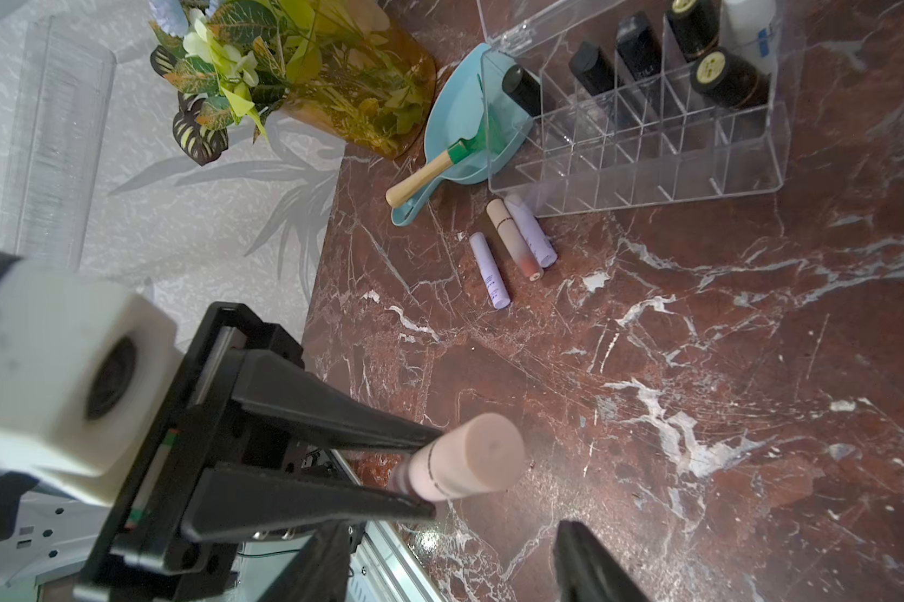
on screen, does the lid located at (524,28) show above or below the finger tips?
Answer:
above
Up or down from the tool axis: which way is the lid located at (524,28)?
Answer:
up
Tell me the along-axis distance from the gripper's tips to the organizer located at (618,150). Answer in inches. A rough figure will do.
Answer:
10 in
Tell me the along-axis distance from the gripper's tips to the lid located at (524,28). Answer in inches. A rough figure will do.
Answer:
10 in
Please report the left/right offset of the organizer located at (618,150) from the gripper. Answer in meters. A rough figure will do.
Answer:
0.13 m to the right
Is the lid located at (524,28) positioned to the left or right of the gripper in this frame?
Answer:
right
